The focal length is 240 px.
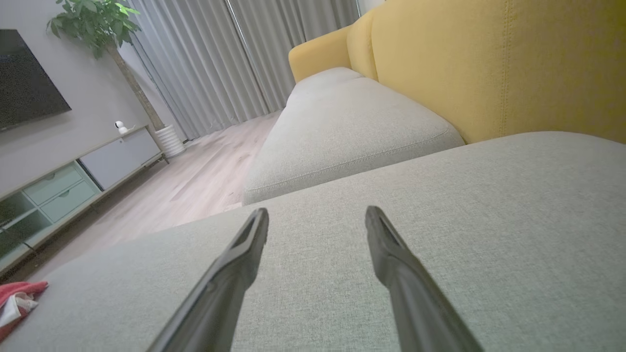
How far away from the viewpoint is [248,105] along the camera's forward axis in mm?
3523

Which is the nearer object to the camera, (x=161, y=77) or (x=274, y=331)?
(x=274, y=331)

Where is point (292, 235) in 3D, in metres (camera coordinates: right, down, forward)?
(-0.026, 0.049, 0.293)

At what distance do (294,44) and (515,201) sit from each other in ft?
11.567

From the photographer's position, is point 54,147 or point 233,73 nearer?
point 54,147

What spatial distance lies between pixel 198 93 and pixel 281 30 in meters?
1.466

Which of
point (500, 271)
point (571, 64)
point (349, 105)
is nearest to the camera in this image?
point (500, 271)

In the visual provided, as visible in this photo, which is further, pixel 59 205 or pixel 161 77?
pixel 161 77

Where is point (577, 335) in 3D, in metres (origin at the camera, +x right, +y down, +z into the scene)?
(0.159, 0.084, 0.135)

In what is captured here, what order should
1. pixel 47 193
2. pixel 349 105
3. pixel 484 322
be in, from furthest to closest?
pixel 47 193 > pixel 349 105 > pixel 484 322

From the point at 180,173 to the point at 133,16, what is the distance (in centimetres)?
217.1

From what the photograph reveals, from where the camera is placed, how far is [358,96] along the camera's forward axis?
3.005ft

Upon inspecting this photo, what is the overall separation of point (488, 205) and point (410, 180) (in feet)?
0.340

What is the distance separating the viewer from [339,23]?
9.797ft

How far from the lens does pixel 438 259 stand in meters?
0.206

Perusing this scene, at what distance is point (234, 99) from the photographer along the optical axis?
3495mm

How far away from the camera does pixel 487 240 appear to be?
0.679ft

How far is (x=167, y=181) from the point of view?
7.138ft

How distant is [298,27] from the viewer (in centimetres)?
302.3

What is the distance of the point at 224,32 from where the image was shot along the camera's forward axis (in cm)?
306.6

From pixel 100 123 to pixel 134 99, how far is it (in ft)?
2.234

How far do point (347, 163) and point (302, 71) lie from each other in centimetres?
231.3

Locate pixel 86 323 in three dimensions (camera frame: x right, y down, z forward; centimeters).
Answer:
(-27.8, 15.7, 28.2)
